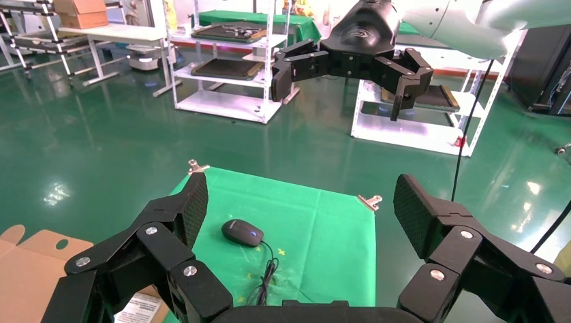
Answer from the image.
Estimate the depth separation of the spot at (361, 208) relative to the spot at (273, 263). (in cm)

~20.2 cm

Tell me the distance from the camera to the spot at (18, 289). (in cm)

~60.1 cm

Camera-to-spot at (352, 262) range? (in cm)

~71.6 cm

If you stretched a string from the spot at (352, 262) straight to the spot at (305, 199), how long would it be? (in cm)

~25.5 cm

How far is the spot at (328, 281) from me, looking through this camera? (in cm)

~66.7 cm

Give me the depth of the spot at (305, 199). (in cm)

~91.0 cm

